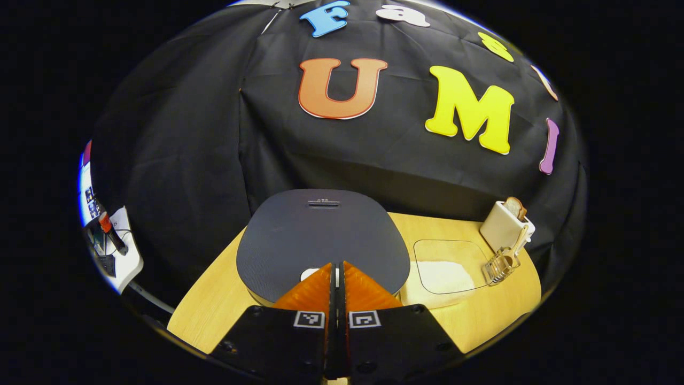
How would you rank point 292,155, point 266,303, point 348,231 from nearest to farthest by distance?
point 266,303 → point 348,231 → point 292,155

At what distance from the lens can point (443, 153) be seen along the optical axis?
457 mm

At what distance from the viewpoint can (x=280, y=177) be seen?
67.7 centimetres

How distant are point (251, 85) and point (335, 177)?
570mm

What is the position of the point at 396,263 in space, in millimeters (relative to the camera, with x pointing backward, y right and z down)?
(-166, 61, 87)

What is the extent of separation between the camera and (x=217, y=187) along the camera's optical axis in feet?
1.91

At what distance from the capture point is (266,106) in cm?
51.4

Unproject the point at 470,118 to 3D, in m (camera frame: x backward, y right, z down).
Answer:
(-0.360, 0.403, -0.267)

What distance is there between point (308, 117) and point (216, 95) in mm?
425

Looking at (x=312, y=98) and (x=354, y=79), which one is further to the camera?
(x=312, y=98)

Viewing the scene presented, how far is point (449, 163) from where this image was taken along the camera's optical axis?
463mm

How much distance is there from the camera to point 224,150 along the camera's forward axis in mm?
554

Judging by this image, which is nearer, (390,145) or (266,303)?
(266,303)

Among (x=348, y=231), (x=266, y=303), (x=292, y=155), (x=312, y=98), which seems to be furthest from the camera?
(x=292, y=155)

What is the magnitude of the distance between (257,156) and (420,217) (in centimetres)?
70.9

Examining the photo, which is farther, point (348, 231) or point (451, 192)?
point (451, 192)

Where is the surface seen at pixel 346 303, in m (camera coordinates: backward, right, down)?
(-0.081, 0.003, 0.074)

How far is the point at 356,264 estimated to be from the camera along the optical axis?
162 mm

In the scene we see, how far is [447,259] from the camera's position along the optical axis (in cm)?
35.9

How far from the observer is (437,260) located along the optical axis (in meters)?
0.36

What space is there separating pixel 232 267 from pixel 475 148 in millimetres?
776

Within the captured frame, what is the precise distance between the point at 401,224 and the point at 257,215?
45.7cm

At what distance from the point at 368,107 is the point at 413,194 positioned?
36.7 centimetres
